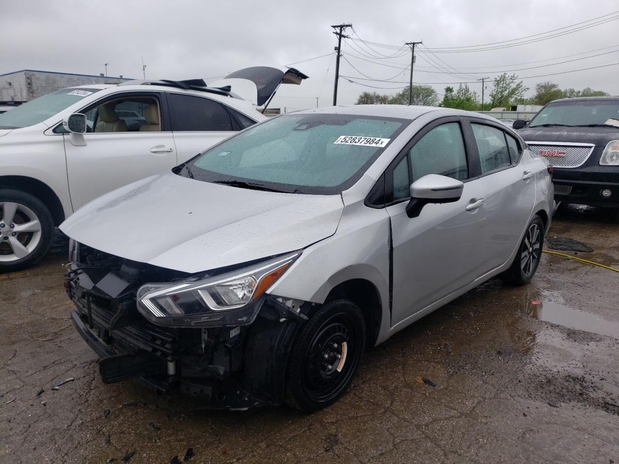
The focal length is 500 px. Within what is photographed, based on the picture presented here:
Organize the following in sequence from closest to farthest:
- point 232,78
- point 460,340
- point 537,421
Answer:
point 537,421 → point 460,340 → point 232,78

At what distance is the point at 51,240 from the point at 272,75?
3.76 metres

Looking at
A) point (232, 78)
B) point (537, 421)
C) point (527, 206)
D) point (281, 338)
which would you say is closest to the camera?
point (281, 338)

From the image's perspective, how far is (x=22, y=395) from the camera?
275 centimetres

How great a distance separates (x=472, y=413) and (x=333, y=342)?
87 cm

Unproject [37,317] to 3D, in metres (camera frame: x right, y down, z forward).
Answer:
(-2.05, 0.65, 3.78)

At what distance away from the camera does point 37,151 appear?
182 inches

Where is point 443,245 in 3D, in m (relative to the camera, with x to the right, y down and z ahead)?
(0.86, 0.09, 3.23)

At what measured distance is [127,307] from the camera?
226 cm

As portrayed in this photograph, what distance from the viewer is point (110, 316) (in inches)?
95.9

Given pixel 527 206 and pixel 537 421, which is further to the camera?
pixel 527 206

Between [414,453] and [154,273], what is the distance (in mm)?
1502

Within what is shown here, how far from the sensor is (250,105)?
6.18m

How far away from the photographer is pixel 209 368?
2.24m

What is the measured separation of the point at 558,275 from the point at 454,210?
8.31 feet

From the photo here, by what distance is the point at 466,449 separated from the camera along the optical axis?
7.93 feet

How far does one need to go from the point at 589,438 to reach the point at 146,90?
496cm

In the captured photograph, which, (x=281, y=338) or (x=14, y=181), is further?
(x=14, y=181)

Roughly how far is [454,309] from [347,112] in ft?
6.21

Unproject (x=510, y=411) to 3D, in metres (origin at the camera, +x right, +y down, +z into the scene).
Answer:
(1.10, 0.99, 2.74)

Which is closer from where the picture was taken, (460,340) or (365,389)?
(365,389)

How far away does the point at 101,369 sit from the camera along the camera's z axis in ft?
7.16

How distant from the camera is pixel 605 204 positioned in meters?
7.16
